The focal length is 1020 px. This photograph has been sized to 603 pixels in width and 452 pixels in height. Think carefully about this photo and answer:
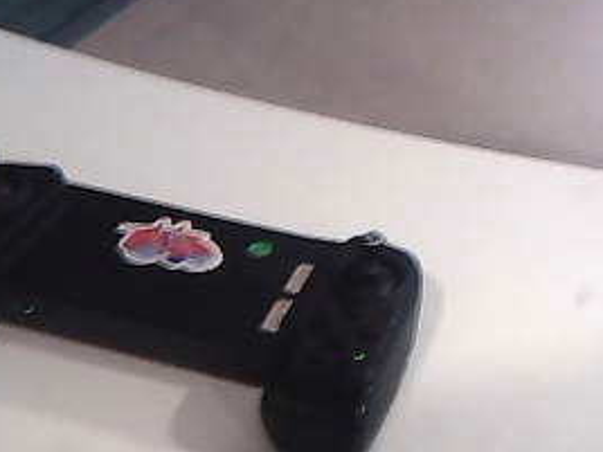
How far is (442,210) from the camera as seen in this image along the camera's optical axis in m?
0.52

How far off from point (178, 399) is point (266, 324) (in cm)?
4.7

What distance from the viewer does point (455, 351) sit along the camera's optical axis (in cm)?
43.4

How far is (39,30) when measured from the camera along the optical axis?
2.17 meters

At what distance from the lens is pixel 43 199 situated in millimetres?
461

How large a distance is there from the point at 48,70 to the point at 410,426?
349 mm

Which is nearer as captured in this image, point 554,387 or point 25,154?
point 554,387

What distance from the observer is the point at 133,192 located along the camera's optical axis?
53.2 cm

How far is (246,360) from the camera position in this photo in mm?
398

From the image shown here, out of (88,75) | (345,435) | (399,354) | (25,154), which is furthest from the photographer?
(88,75)

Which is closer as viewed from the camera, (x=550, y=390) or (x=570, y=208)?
(x=550, y=390)

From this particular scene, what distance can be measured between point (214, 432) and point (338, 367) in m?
0.06

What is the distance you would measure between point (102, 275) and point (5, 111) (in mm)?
202

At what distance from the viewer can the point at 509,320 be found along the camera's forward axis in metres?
0.45

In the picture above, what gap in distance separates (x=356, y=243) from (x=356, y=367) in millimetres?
73

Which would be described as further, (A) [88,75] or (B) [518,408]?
(A) [88,75]

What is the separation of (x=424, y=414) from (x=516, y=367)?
49mm

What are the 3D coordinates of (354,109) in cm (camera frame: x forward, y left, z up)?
(204.9, -10.6, 23.4)

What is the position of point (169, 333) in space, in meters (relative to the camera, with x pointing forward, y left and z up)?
(0.405, 0.051, -0.042)

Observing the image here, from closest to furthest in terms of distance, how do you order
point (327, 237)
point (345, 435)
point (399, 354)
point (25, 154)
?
point (345, 435)
point (399, 354)
point (327, 237)
point (25, 154)

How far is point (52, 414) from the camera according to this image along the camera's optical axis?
408mm

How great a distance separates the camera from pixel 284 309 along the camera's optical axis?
16.33 inches

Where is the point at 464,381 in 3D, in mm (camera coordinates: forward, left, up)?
(420, -68, -65)
